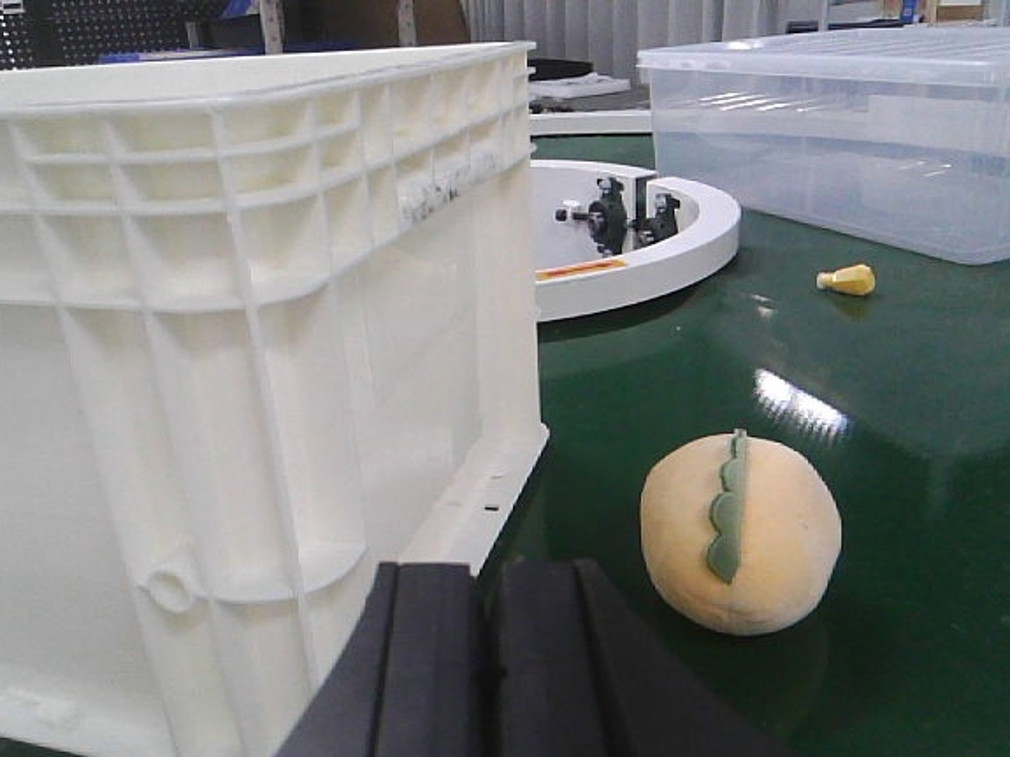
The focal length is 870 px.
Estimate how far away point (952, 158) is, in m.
0.771
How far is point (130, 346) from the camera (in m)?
0.237
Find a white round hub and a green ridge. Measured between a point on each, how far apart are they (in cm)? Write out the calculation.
White round hub: pixel (633, 227), depth ≈ 111.0 cm
Green ridge: pixel (728, 511), depth ≈ 33.3 cm
Gap across the image ≈ 27.7 cm
Depth gap = 111.0 − 33.3 = 77.7 cm
Distance = √(gap across the image² + depth gap²) = √(27.7² + 77.7²) = 82.5 cm
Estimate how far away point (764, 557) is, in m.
0.329
